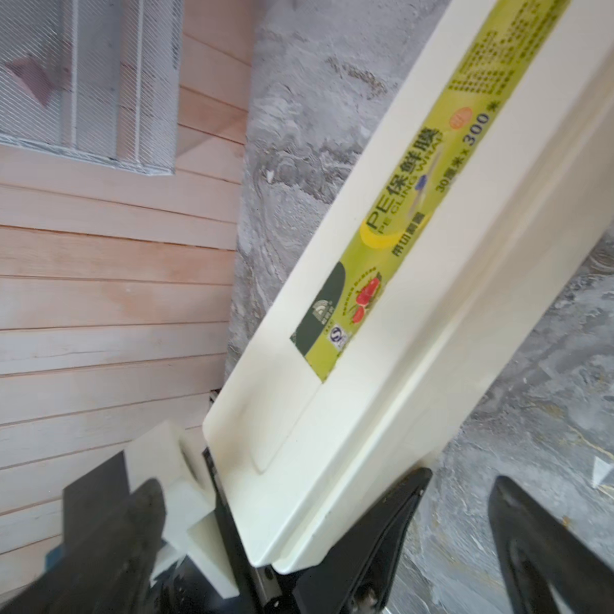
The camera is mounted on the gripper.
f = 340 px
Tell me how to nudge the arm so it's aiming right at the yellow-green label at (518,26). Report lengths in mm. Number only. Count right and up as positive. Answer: 66, 115
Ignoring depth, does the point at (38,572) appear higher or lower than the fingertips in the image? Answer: lower
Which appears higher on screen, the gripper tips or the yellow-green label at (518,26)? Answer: the yellow-green label at (518,26)
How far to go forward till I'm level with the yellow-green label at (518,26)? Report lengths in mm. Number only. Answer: 88
